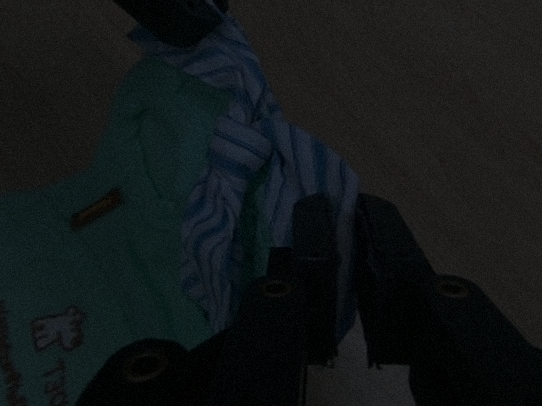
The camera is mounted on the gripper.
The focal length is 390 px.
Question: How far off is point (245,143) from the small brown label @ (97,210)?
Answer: Roughly 147 millimeters in a straight line.

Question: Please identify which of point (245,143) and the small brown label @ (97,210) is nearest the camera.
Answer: The closer one is point (245,143).

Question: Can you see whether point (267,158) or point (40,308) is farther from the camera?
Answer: Point (40,308) is deeper.

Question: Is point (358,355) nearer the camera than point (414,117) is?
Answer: yes

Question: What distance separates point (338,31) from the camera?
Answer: 266 millimeters.

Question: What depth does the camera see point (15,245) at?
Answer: It's 216 millimeters away.

